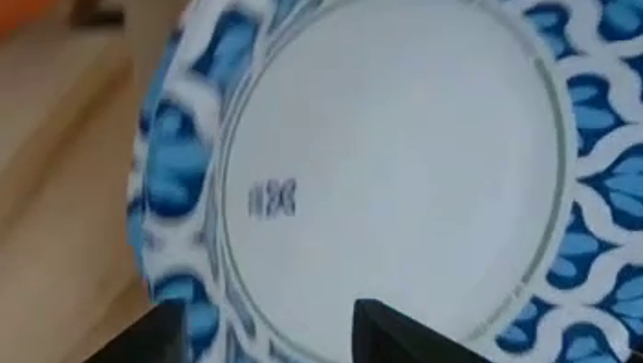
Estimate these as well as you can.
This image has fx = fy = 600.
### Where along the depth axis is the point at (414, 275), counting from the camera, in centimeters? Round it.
approx. 21cm

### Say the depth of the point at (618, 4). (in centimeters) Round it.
approx. 19cm

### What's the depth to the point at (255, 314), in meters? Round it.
approx. 0.19m

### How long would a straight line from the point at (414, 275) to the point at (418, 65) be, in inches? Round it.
approx. 3in

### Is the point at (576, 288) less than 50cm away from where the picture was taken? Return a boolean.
true

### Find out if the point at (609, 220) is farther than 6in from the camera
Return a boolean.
true

